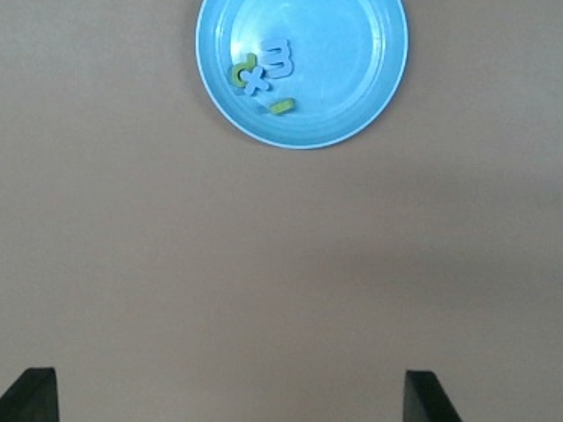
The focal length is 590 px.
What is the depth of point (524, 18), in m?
0.572
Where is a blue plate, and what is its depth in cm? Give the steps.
Location: (301, 34)
Opposite edges: (196, 40), (407, 40)
Size in pixels = 407 − 196 = 211 px
Actual size ≈ 20.0 cm
Depth = focal length × actual size / size in pixels = 590 × 20.0 / 211 = 55.9 cm
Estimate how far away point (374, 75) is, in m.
0.573
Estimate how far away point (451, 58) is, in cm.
57.9
